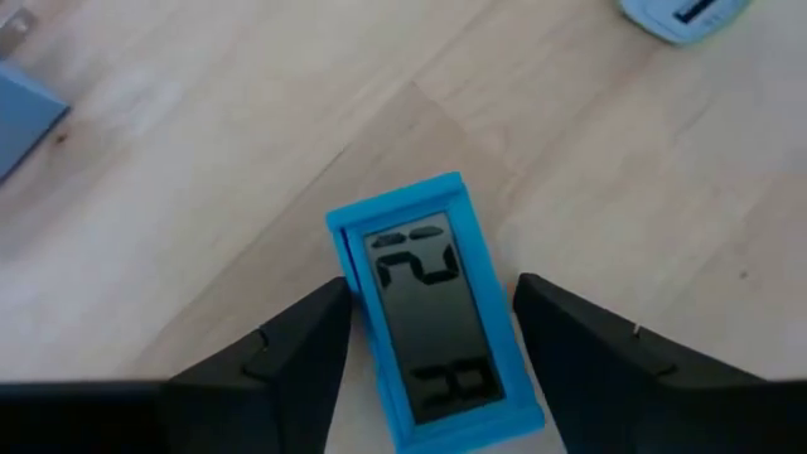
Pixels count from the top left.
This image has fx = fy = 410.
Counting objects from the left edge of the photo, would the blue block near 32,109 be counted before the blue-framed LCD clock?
yes

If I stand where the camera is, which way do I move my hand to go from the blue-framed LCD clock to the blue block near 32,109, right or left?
left

